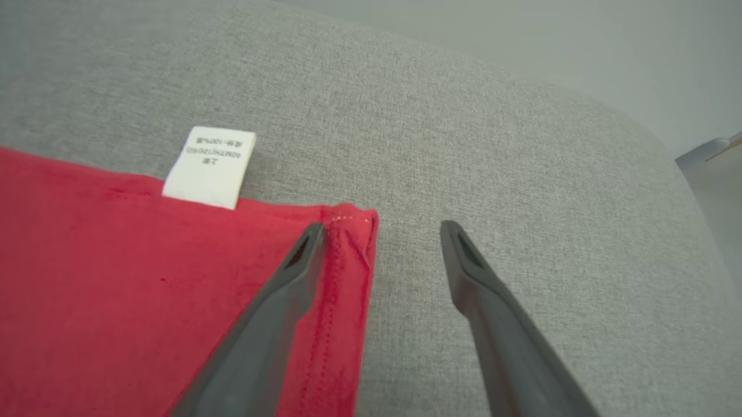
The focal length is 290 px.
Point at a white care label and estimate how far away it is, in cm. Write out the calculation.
Location: (211, 165)
Edges: (179, 155), (244, 174)
Span in pixels = sqrt((244 - 179)**2 + (174 - 155)**2) = 68 px
Actual span ~ 2.6 cm
Distance = focal length * actual span / span in pixels = 290 * 2.6 / 68 = 11.1 cm
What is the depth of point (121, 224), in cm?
9.9
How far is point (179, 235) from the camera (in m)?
0.10
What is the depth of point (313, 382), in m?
0.10
